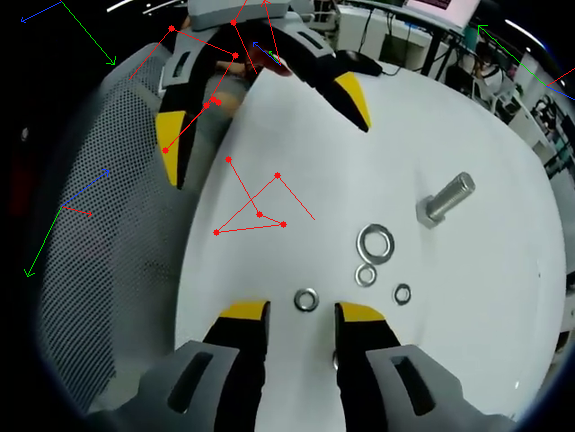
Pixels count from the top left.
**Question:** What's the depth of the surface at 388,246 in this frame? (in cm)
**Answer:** 15.0

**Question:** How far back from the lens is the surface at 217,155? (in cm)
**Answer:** 19.7

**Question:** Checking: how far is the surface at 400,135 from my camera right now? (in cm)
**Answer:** 20.0

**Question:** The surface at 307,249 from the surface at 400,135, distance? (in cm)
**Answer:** 18.7

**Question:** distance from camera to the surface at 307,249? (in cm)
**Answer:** 15.4

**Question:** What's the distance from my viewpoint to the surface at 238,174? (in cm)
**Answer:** 18.5

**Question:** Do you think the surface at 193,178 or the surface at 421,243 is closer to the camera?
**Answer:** surface at 421,243

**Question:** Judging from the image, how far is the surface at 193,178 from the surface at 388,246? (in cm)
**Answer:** 20.6

